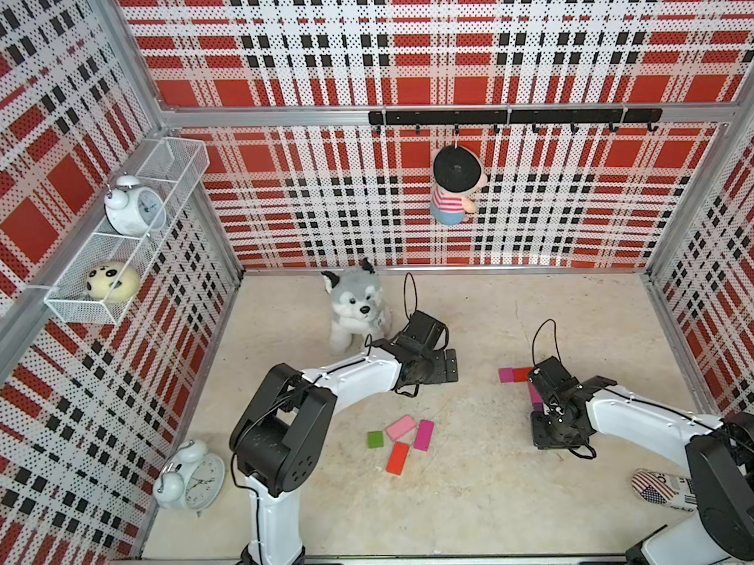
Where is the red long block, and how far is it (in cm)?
(399, 452), 90.1 cm
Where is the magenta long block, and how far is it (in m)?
(424, 433), 0.934 m
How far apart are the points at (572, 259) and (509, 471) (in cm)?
65.7
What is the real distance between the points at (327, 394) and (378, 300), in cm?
46.2
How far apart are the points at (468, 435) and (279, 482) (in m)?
0.502
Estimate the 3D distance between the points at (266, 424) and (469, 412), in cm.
52.8
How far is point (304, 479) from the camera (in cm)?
54.4
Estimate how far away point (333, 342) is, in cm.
106.0
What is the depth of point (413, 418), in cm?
94.8
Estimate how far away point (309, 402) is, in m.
0.513
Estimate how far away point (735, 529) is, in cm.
45.0
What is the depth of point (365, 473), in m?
0.881
